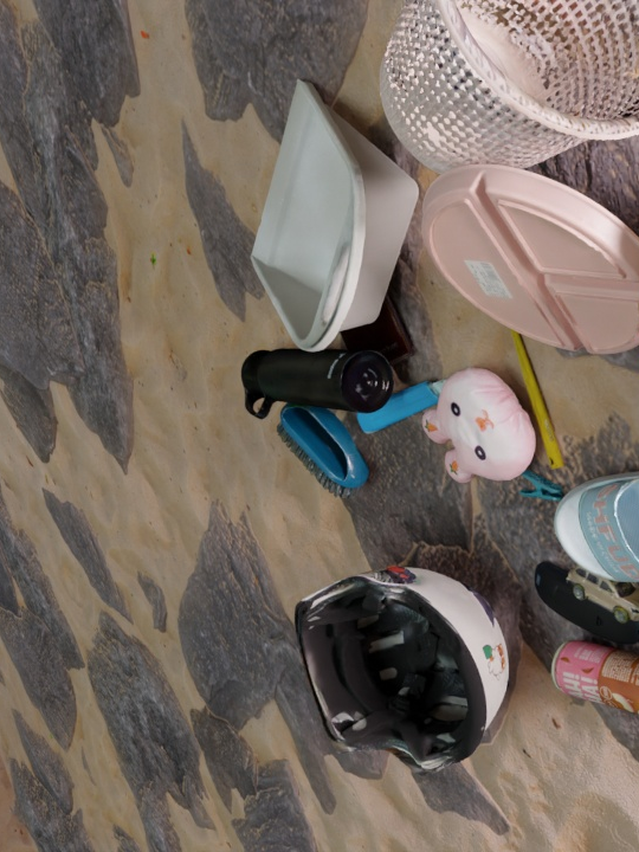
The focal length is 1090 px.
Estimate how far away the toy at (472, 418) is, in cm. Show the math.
Opposite edges: (467, 368), (467, 482)
Actual size across the line of sight ≈ 11.8 cm
Size in pixels = 482 - 368 = 114 px
Depth = focal length * actual size / size in pixels = 1090 * 11.8 / 114 = 112.8 cm
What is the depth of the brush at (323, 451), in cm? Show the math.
Opposite edges: (288, 405), (359, 487)
Actual size across the line of sight ≈ 13.0 cm
Size in pixels = sqrt((359 - 288)^2 + (487 - 405)^2) = 108 px
Depth = focal length * actual size / size in pixels = 1090 * 13.0 / 108 = 131.2 cm
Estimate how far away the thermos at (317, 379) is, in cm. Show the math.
Opposite edges: (241, 384), (393, 376)
Actual size across the line of sight ≈ 17.4 cm
Size in pixels = sqrt((393 - 241)^2 + (384 - 376)^2) = 152 px
Depth = focal length * actual size / size in pixels = 1090 * 17.4 / 152 = 124.8 cm
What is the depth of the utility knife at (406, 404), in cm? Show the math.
Opposite edges: (357, 422), (445, 383)
Actual size across the line of sight ≈ 10.5 cm
Size in pixels = sqrt((445 - 357)^2 + (422 - 383)^2) = 96 px
Depth = focal length * actual size / size in pixels = 1090 * 10.5 / 96 = 119.2 cm
